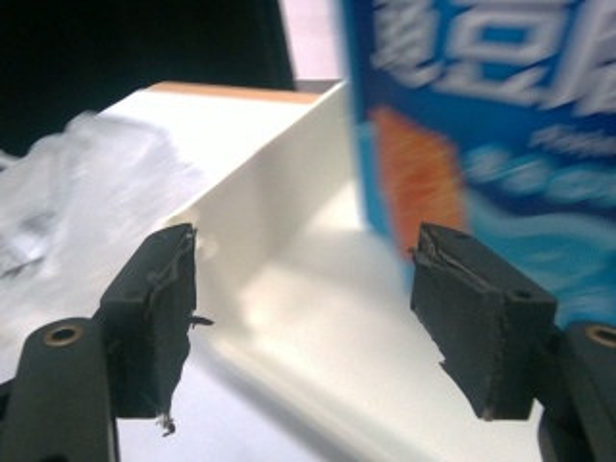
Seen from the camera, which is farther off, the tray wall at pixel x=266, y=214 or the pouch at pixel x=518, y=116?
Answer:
I think the tray wall.
